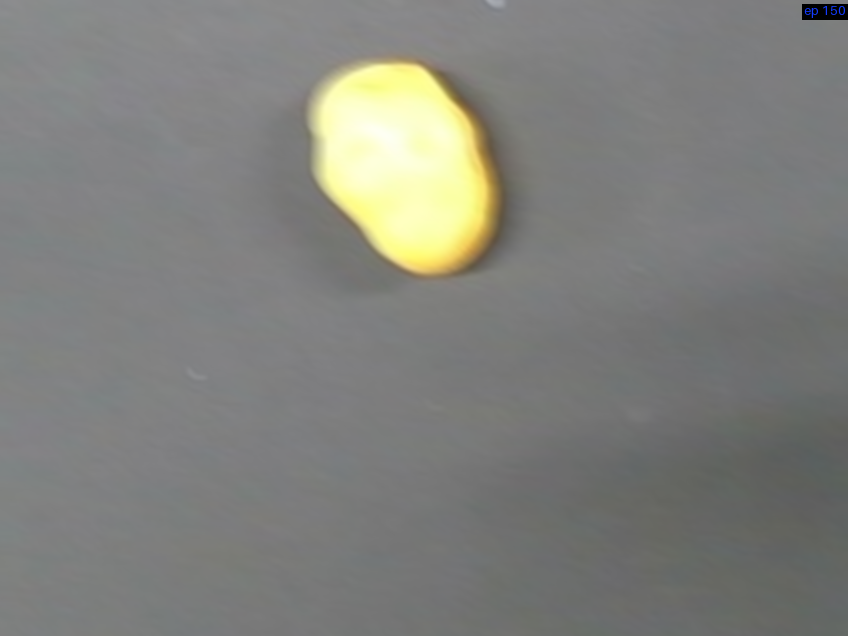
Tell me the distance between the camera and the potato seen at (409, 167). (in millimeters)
518 mm
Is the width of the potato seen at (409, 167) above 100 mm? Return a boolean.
false
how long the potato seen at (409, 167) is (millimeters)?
95 mm
